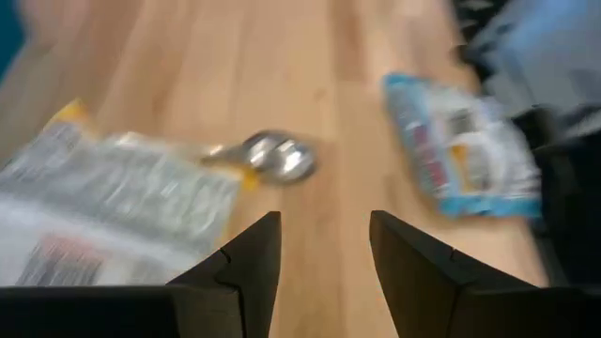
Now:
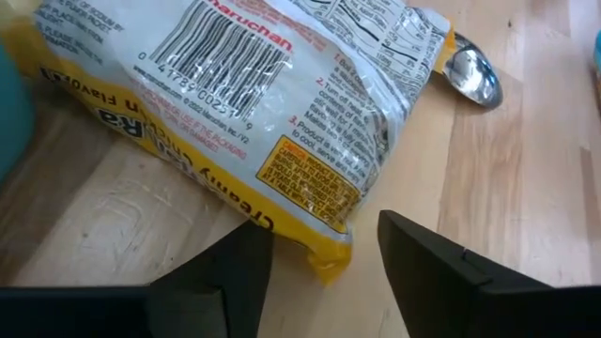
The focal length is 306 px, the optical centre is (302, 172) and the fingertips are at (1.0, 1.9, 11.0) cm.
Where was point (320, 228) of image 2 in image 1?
out of view
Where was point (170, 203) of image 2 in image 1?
out of view
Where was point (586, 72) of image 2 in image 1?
[384, 110]
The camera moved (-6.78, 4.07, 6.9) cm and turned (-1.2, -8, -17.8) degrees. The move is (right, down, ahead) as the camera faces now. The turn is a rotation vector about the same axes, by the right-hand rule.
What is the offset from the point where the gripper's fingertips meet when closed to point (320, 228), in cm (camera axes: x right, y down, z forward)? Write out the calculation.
Match in image 1: out of view, so can't triangulate
Estimated depth ≈ 8.6 cm
Right of the camera = (x - centre x) · depth / focal length = (320 - 302) · 8.6 / 306 = 0.5 cm
Down from the camera = (y - centre y) · depth / focal length = (228 - 172) · 8.6 / 306 = 1.6 cm
Offset = (right, down, depth) - fingertips = (0.5, 1.6, 8.6) - (1.0, 1.9, 11.0) = (-0.5, -0.3, -2.4) cm
Between the fingers? maybe
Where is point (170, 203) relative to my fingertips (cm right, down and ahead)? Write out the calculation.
Match in image 1: out of view, so can't triangulate
Estimated depth ≈ 10.5 cm
Right of the camera = (x - centre x) · depth / focal length = (170 - 302) · 10.5 / 306 = -4.5 cm
Down from the camera = (y - centre y) · depth / focal length = (203 - 172) · 10.5 / 306 = 1.1 cm
Offset = (right, down, depth) - fingertips = (-4.5, 1.1, 10.5) - (1.0, 1.9, 11.0) = (-5.5, -0.8, -0.5) cm
Between the fingers? no
